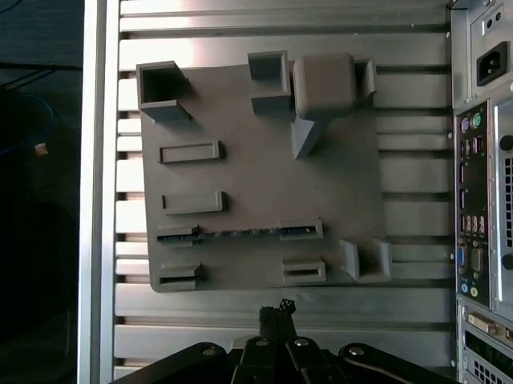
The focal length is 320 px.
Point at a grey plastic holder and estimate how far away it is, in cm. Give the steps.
Location: (161, 80)
Opposite edges: (161, 62), (164, 120)
Size in pixels = sqrt((164 - 161)^2 + (120 - 62)^2) = 58 px
Real size: about 4.9 cm
Depth = focal length * real size / size in pixels = 320 * 4.9 / 58 = 27.0 cm
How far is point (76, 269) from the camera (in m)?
1.118
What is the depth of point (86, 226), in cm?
30.5
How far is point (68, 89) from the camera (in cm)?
116.1
